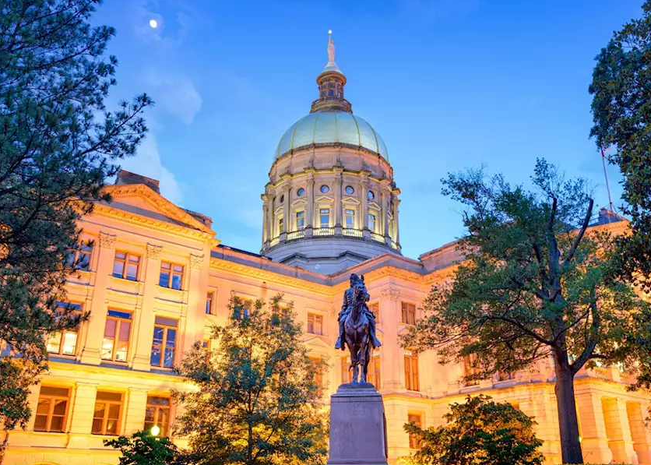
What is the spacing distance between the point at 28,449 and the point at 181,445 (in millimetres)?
8323

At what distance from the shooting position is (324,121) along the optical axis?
7363 cm

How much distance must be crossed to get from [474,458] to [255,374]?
33.3 ft

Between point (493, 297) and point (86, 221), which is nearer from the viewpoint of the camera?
point (493, 297)

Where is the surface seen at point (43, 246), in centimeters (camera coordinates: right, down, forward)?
(-688, 34, 1504)

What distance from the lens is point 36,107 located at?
1323cm

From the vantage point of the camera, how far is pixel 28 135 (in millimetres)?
13325

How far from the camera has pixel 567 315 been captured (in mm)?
21620

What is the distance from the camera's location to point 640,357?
20501 mm

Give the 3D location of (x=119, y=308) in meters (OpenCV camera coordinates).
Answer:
(-13.06, 4.79, 38.96)

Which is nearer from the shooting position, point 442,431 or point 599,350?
point 599,350

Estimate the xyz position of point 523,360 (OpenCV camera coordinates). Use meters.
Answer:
(8.28, 5.33, 25.09)

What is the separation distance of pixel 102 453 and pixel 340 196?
127 ft

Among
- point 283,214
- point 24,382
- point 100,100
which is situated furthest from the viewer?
point 283,214

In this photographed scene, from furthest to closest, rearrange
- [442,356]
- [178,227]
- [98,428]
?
[178,227]
[98,428]
[442,356]

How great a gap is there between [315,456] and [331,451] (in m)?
12.1

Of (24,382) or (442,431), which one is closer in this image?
(24,382)

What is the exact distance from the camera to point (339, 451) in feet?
53.4

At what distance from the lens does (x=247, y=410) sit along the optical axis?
27415 millimetres

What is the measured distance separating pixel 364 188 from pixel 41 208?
5440 centimetres

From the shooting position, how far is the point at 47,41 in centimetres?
1557

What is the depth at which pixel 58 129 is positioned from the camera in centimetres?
1364

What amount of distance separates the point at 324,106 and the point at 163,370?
4807cm
